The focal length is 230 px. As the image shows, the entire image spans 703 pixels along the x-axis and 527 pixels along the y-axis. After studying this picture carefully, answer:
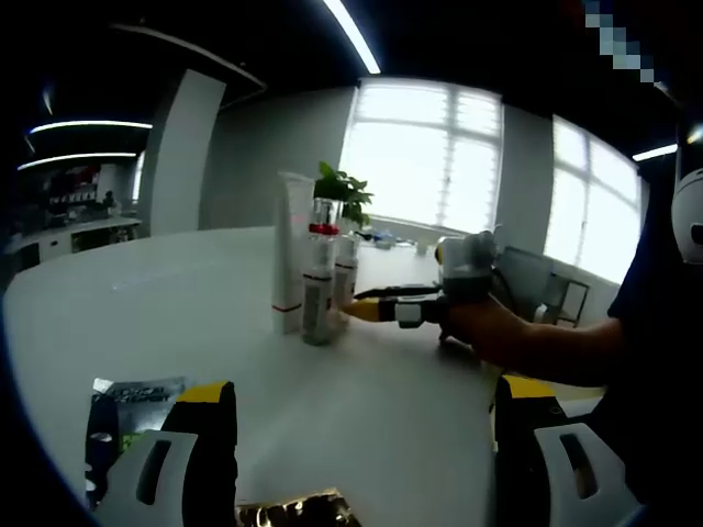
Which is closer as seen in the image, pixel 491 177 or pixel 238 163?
pixel 491 177

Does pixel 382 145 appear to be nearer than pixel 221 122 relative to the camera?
Yes

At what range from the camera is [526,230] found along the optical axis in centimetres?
188.6

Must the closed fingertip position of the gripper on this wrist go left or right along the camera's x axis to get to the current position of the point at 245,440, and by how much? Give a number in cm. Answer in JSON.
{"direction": "left", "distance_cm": 7.7}

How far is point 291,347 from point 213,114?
10.300 ft

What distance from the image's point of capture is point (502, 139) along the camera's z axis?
1.785 m

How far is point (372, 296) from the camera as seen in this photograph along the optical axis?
0.322 meters

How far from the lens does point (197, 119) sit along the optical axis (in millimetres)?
1702

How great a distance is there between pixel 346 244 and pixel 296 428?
0.705 ft

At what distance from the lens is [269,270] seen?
0.500m

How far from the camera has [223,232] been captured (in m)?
0.957

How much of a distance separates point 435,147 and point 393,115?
23.15 inches

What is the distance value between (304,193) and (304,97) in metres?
2.936

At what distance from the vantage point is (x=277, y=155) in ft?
7.834

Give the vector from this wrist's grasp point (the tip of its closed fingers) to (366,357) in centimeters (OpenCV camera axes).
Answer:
(0.7, 3.9, 12.3)

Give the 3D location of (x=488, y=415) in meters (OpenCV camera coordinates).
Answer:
(0.117, 0.129, 0.165)

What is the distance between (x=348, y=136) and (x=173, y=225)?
7.303 feet

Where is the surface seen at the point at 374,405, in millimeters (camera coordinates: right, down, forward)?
(10, 110, 177)

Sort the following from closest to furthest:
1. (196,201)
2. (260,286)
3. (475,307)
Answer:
1. (475,307)
2. (260,286)
3. (196,201)

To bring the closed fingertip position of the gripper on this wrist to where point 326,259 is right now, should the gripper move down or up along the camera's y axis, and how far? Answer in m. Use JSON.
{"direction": "up", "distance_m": 0.068}

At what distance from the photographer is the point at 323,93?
212.1cm

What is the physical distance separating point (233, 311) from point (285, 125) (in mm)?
2864

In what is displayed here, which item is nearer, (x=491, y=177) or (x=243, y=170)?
(x=491, y=177)

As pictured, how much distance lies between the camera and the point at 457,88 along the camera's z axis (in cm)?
179.9

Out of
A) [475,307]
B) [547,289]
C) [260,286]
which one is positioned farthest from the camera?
[547,289]

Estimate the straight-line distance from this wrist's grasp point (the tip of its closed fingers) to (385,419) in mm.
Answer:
77

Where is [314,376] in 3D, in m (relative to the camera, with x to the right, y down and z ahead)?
(-0.045, 0.094, 0.203)
